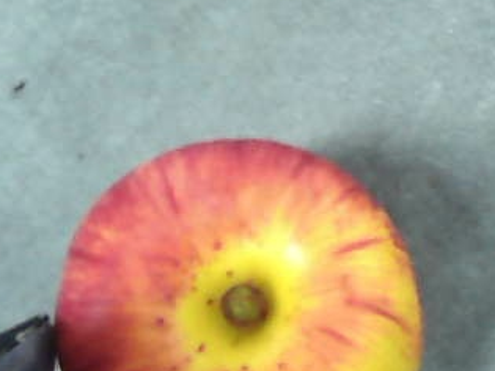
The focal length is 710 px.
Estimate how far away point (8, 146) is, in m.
0.19
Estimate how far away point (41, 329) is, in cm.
11.6
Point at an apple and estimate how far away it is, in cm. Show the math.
Location: (241, 341)
Edges: (57, 325), (420, 325)
Span in pixels = 420 - 57 = 363 px
Physical span ≈ 6.1 cm
Depth = focal length · physical span / span in pixels = 710 · 6.1 / 363 = 11.9 cm
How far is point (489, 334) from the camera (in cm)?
16.7
